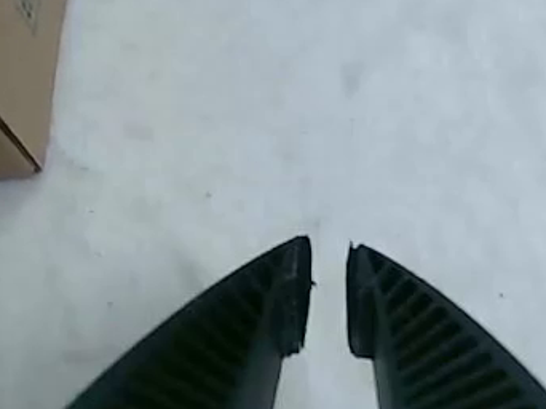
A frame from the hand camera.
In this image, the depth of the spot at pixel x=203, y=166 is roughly 20 cm.
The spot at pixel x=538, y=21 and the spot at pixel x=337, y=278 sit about 10 cm from each other.
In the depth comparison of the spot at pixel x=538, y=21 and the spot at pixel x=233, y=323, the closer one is the spot at pixel x=233, y=323.
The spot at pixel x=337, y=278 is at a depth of 18 cm.
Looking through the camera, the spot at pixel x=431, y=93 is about 20 cm away.
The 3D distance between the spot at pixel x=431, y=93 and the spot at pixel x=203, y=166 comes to 7 cm.
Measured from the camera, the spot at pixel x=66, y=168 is 21 cm away.
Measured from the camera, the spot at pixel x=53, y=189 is 20 cm away.
